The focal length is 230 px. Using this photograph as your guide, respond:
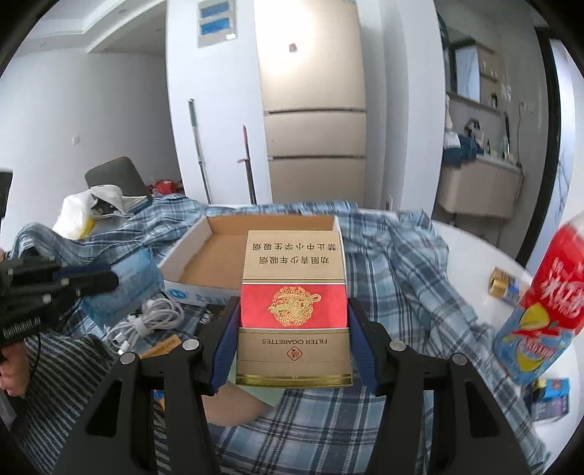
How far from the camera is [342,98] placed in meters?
0.92

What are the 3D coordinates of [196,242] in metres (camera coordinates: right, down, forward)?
(-0.164, -0.004, 0.366)

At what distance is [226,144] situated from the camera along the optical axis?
1.59 m

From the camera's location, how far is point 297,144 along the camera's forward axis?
1.08 meters

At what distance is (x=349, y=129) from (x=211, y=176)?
1225mm

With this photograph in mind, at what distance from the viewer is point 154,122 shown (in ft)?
8.23

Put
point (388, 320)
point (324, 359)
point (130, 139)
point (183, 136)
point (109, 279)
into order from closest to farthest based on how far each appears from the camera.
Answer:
point (324, 359) → point (109, 279) → point (388, 320) → point (183, 136) → point (130, 139)

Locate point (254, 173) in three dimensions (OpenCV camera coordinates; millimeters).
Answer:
(-285, -560, 1696)

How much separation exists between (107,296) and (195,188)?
1.91 meters

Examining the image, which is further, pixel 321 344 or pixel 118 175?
pixel 118 175

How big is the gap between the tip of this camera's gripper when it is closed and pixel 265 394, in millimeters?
89

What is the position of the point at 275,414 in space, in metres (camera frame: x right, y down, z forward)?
(-0.013, 0.147, 0.153)

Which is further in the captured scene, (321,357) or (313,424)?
(313,424)

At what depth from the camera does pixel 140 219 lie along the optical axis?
44.8 centimetres

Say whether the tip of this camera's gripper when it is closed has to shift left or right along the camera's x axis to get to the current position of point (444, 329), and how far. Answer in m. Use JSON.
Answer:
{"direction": "right", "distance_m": 0.147}

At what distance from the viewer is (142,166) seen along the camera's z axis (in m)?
2.53

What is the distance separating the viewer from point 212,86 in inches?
52.61

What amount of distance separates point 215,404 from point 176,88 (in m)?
2.05

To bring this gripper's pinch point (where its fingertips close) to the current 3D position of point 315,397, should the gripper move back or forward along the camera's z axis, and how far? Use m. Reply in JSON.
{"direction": "forward", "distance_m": 0.037}

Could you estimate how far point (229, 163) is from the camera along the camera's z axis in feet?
5.51

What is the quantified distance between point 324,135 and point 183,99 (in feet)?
4.18

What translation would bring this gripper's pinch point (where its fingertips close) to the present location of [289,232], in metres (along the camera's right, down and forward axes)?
(-0.002, -0.043, 0.000)

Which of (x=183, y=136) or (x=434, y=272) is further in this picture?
(x=183, y=136)

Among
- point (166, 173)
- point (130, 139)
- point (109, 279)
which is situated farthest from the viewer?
point (166, 173)

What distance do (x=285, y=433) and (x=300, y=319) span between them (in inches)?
4.91

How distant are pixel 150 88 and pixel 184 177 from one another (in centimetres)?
206.4

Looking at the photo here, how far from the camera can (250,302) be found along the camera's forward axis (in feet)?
0.36
